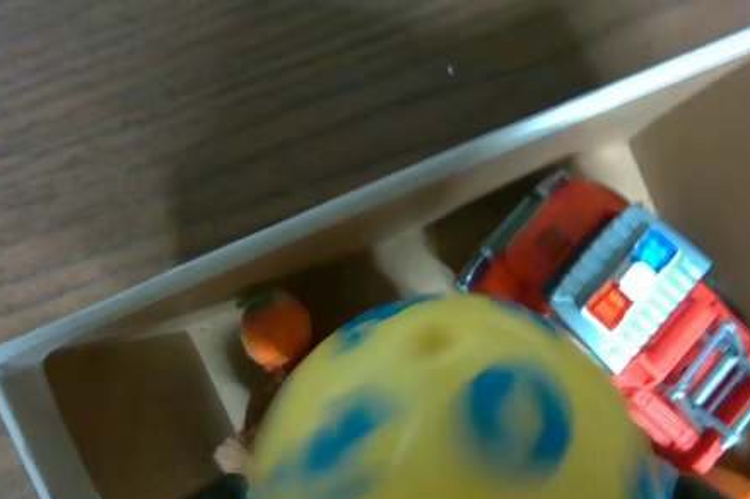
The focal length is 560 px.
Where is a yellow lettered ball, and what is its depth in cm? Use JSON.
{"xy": [451, 450], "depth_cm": 7.7}
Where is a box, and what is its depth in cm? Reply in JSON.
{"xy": [737, 137], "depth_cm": 15.3}
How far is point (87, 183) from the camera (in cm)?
19.5
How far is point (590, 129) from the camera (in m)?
0.14
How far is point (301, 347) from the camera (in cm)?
17.5
